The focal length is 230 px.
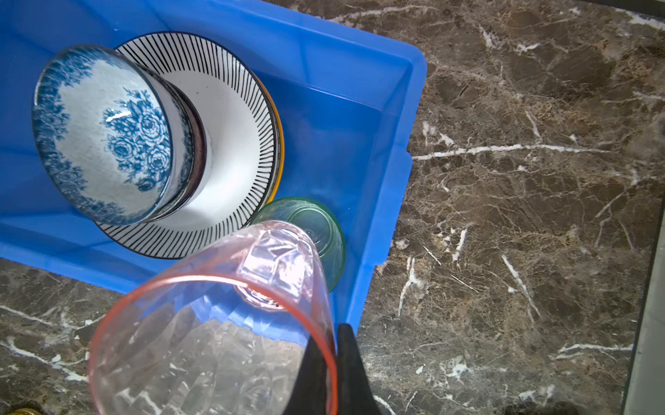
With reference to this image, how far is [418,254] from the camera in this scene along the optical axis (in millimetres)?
285

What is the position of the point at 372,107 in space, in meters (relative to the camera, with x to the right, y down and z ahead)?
(0.047, -0.108, 0.275)

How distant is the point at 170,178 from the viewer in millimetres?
163

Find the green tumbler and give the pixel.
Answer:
(320, 230)

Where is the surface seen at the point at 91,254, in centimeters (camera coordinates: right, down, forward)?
(-21.5, 4.1, 20.8)

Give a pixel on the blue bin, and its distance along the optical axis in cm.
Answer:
(359, 125), 27.7 cm

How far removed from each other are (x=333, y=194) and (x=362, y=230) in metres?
0.077

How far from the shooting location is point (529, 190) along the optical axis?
0.284 metres

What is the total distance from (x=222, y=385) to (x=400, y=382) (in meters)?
0.260

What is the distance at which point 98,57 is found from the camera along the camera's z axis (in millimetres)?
160

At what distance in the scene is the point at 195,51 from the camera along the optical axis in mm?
226

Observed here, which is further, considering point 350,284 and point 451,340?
point 451,340

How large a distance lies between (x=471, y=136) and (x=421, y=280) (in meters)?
0.175

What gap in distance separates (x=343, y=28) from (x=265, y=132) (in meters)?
0.108

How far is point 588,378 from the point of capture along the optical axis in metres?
0.286

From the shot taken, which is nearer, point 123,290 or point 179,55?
point 123,290

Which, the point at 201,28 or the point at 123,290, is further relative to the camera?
the point at 201,28

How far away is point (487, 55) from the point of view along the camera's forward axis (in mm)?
282

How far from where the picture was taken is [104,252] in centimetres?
21.6
